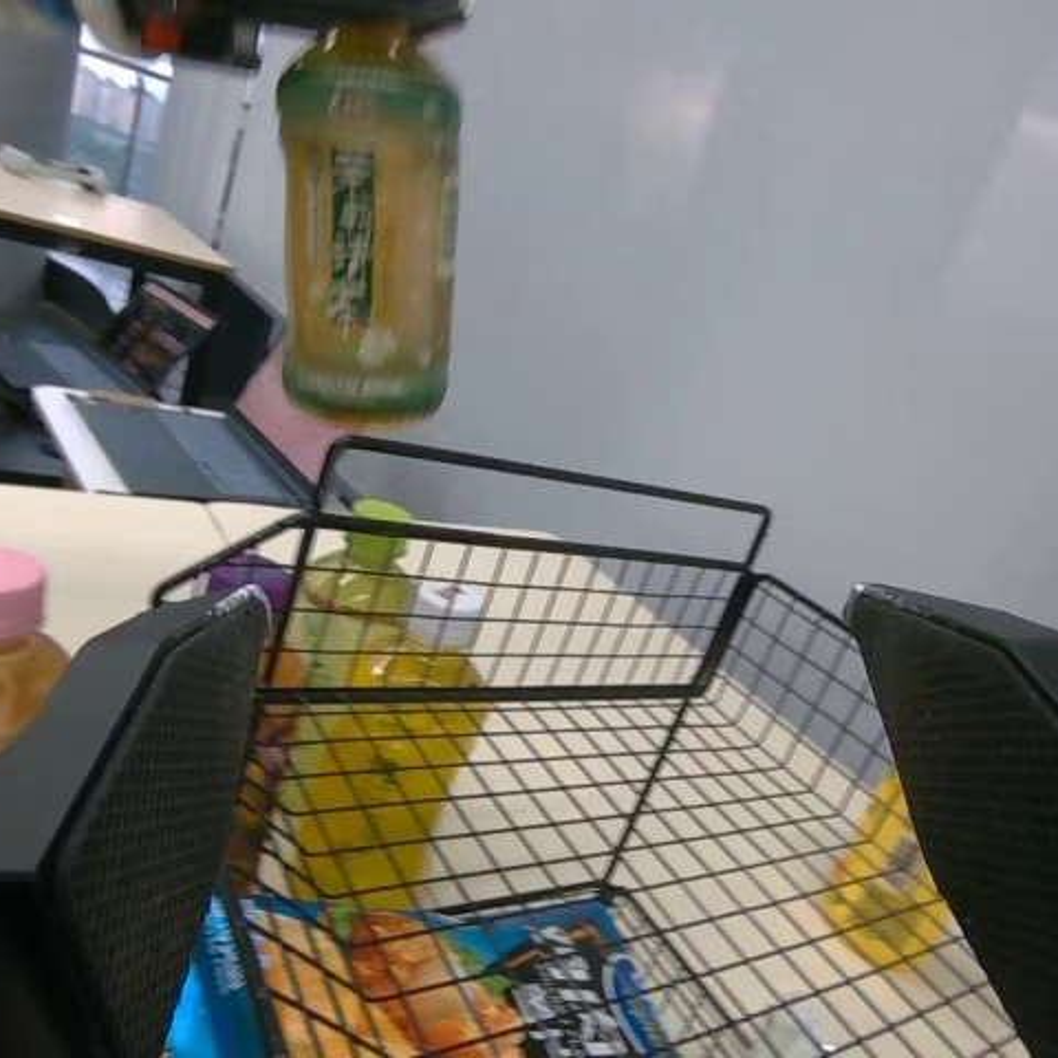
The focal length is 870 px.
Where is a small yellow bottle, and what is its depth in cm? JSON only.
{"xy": [373, 792], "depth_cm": 33.9}
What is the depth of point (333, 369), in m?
0.266
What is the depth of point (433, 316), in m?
0.270
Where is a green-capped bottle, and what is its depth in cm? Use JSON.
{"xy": [369, 115], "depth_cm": 23.8}
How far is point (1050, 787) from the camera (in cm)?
6.8
